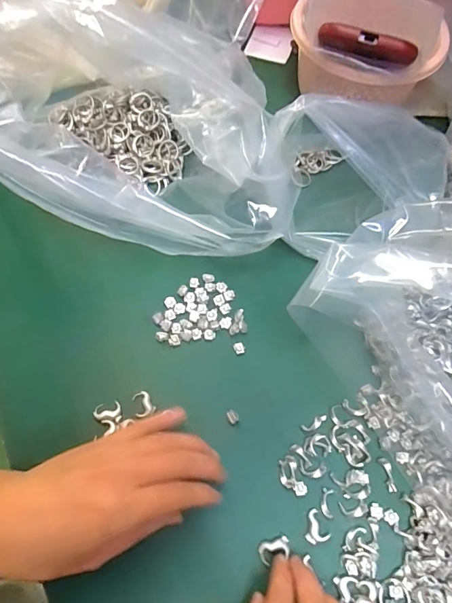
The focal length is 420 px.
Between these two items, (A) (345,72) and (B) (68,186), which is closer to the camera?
(B) (68,186)

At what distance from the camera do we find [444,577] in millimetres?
275

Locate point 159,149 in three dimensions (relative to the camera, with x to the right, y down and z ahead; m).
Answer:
(-0.066, -0.150, 0.418)

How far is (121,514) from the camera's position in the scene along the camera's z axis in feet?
0.747

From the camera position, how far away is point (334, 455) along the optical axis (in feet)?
1.026

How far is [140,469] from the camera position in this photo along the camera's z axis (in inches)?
9.65

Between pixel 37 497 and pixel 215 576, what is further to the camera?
pixel 215 576

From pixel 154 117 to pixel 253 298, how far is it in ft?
0.706

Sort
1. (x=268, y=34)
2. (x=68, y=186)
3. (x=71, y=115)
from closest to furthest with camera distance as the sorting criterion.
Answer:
(x=68, y=186) → (x=71, y=115) → (x=268, y=34)

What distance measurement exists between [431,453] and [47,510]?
0.852 ft

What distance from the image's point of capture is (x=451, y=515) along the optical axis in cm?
29.3

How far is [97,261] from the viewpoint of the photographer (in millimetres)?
382

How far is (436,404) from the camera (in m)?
0.310

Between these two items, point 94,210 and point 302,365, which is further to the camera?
point 302,365

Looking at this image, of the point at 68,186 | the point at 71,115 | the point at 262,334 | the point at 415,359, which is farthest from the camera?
the point at 71,115

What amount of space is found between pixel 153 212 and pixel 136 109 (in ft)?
0.590

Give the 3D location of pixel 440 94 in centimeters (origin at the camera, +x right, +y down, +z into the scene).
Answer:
(23.6, -22.8, 46.8)

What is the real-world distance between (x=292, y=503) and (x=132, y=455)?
12.3cm

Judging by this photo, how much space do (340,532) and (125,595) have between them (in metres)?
0.147

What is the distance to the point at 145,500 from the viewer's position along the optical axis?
9.33 inches

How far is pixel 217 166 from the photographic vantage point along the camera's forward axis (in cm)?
28.9

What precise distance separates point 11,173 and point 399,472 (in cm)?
33.6

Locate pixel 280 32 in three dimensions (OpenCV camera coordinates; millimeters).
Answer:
(65, -319, 505)
